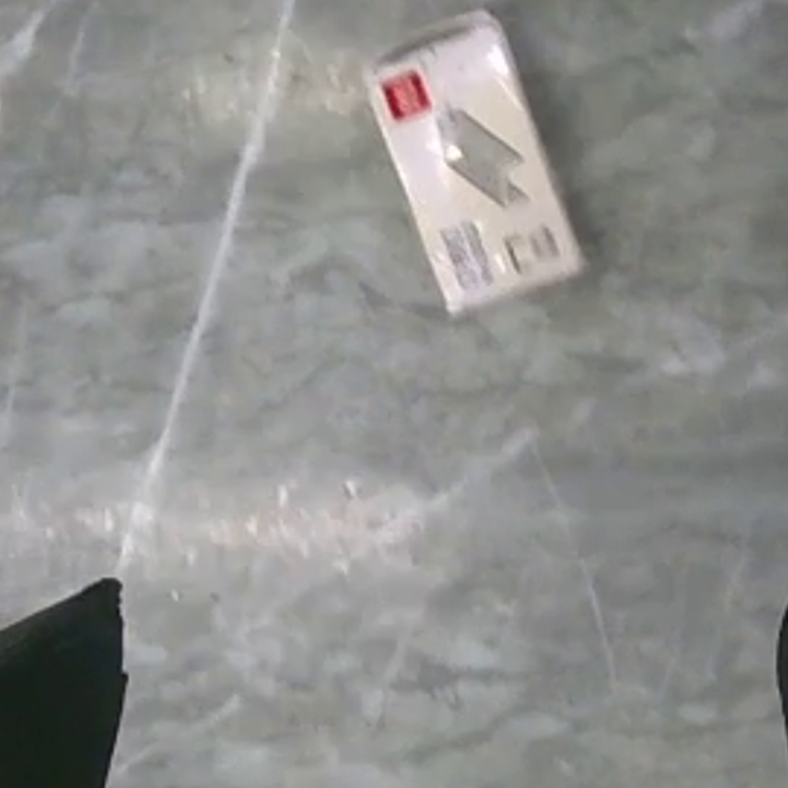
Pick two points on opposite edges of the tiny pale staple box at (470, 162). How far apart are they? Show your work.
Actual size ≈ 3.0 cm
Opposite edges: (403, 186), (538, 139)
Apparent size = √((538 − 403)² + (186 − 139)²) = 143 px
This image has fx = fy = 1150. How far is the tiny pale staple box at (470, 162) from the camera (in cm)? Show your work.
Depth = focal length × actual size ÷ apparent size = 1150 × 3.0 ÷ 143 = 24.1 cm
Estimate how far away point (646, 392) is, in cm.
26.6
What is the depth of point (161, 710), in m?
0.305
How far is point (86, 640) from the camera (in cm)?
13.5
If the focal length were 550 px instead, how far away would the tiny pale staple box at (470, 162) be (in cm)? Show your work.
Depth = focal length × actual size ÷ apparent size = 550 × 3.0 ÷ 143 = 11.5 cm
